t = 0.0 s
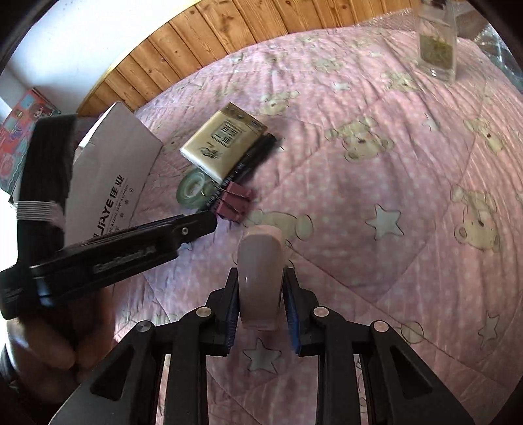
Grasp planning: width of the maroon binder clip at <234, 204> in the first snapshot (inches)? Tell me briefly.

Something like 1.1 inches.

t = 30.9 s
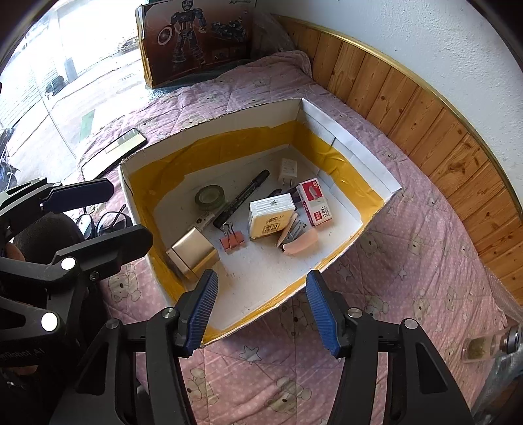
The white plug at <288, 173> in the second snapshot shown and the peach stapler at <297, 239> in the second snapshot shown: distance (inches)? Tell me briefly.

approx 4.8 inches

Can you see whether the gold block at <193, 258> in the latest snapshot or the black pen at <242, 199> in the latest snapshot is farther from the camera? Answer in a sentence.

That's the black pen.

